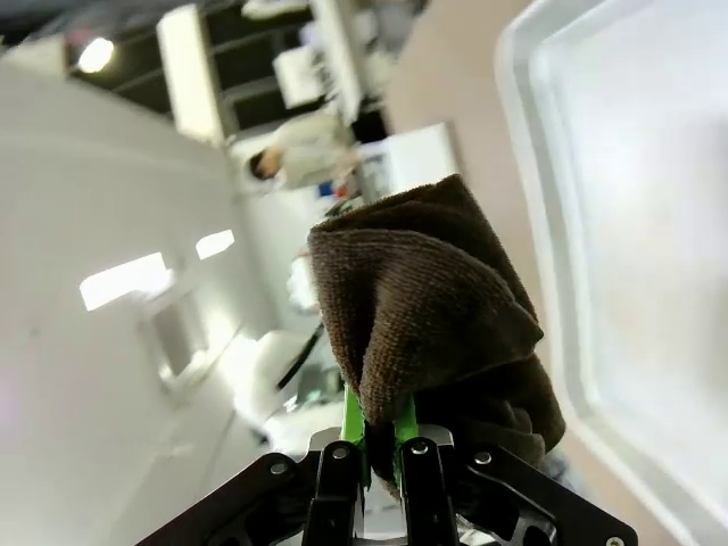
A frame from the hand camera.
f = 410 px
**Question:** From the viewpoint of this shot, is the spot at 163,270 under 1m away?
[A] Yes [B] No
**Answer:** B

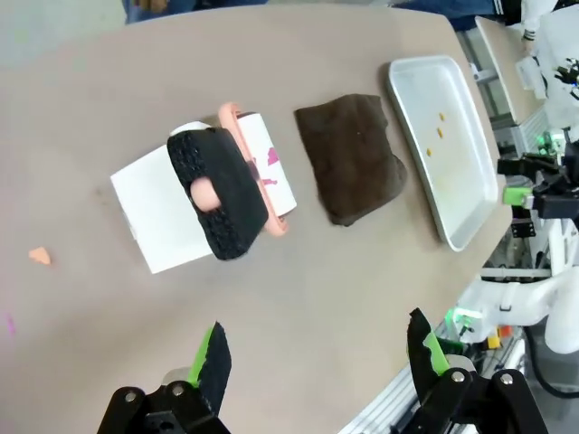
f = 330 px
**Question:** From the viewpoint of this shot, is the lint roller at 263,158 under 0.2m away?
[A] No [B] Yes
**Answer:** A

